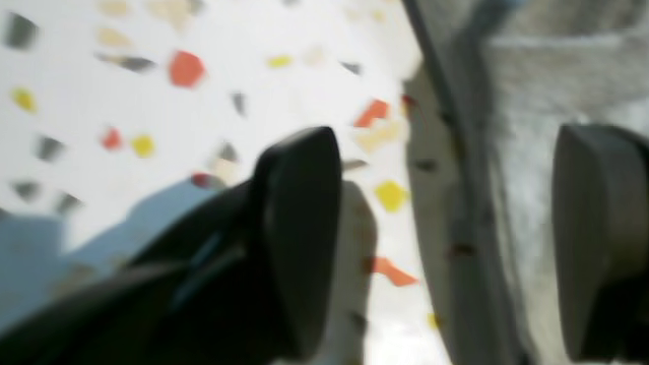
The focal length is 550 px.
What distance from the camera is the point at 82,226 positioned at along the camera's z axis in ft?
0.61

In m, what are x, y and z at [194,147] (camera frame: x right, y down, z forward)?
(-0.040, -0.011, 0.197)

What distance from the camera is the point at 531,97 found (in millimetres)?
173

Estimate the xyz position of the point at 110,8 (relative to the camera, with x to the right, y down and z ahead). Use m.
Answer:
(-0.068, -0.057, 0.208)

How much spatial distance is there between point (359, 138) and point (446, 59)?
4.3 centimetres

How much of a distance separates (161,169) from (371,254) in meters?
0.07

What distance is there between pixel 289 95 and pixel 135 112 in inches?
1.93

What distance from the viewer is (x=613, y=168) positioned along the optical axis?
0.251 ft

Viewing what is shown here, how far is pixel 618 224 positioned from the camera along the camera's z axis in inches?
2.88

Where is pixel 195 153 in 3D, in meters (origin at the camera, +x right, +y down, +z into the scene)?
(-0.040, -0.009, 0.196)

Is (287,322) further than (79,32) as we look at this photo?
No

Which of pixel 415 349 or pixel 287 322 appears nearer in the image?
pixel 287 322

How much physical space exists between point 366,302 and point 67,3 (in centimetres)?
13.8

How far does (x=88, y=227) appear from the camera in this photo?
0.19 meters

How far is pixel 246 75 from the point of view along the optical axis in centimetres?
20.8

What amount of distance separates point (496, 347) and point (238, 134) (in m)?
0.12

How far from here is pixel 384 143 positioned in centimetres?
20.7

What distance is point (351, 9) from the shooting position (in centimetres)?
22.2

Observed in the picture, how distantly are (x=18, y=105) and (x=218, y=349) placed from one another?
0.463 ft

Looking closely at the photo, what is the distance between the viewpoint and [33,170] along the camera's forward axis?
0.19 m
